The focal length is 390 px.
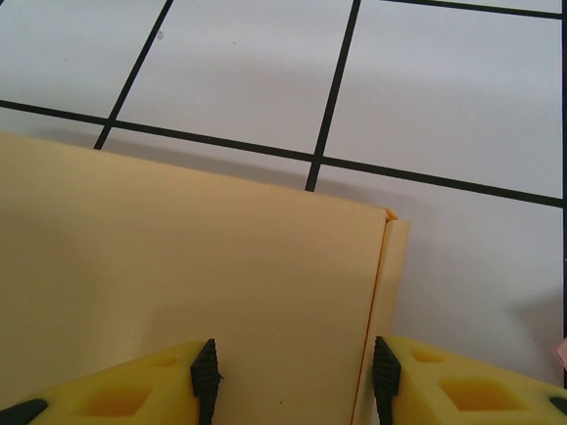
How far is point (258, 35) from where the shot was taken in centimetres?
19.6

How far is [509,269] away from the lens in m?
0.14

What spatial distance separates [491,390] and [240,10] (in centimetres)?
20.3

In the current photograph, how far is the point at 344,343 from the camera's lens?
0.10m

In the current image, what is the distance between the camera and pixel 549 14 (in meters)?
0.18

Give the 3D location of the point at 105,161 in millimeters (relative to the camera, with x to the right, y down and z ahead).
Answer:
(-55, -16, 120)

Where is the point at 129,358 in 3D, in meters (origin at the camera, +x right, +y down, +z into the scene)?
(-0.040, 0.038, 0.100)

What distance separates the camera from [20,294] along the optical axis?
0.354 ft

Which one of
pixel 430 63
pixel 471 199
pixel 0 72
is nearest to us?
pixel 471 199

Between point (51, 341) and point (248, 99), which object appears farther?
point (248, 99)

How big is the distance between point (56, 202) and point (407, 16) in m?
0.18

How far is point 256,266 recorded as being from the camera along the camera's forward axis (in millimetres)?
104

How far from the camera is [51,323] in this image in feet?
0.34

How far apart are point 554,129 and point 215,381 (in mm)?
166

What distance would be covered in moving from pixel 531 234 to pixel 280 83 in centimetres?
12.4

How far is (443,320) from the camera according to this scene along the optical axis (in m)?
0.14

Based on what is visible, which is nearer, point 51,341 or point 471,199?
point 51,341

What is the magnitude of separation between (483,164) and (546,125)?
0.03 m

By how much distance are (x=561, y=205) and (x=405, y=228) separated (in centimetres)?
8.5

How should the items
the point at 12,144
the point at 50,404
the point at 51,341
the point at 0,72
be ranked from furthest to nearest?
the point at 0,72 → the point at 12,144 → the point at 51,341 → the point at 50,404

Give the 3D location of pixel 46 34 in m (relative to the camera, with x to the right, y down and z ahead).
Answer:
(-0.128, -0.096, 0.209)

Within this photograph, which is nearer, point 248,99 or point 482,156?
point 482,156

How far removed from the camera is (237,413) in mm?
94
